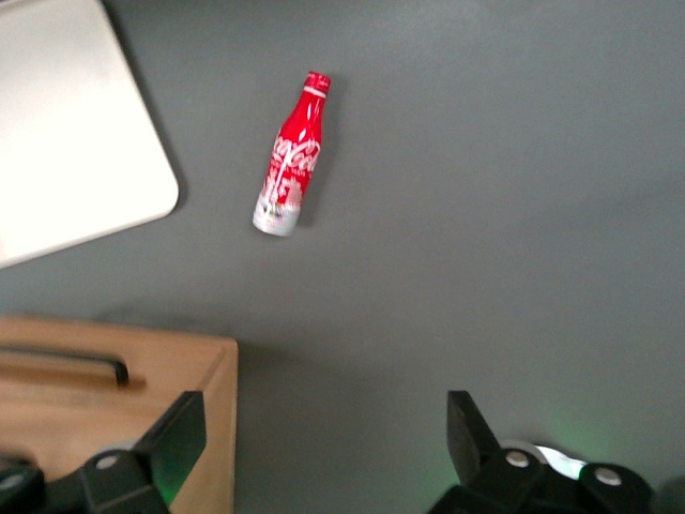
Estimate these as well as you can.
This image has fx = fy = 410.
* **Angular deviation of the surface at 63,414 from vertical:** 2 deg
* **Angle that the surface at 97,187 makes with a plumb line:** 90 deg
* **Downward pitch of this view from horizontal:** 73 deg
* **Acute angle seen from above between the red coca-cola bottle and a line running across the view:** 71 deg
